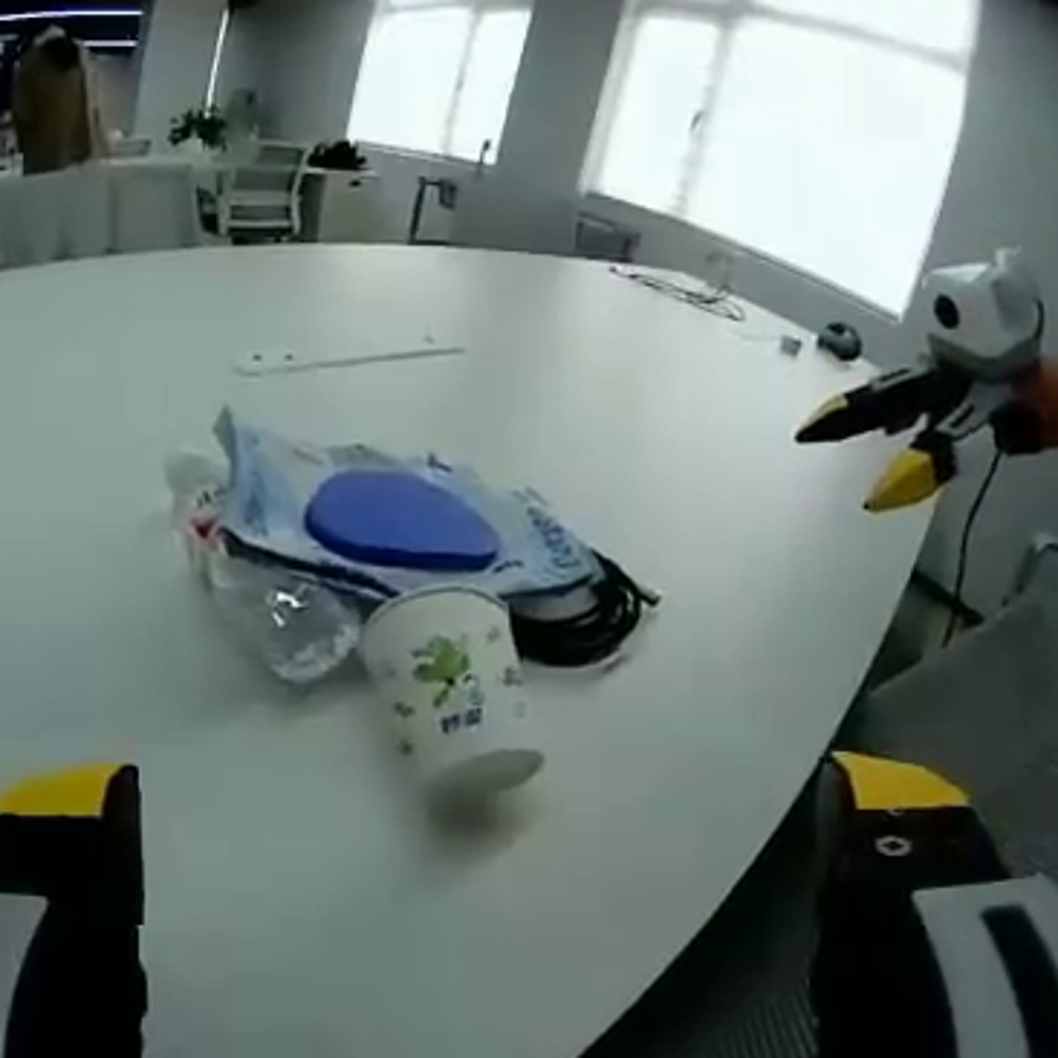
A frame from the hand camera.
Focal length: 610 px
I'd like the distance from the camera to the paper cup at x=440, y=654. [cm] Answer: 24.6 centimetres
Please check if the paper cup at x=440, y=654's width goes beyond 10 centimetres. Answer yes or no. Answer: no
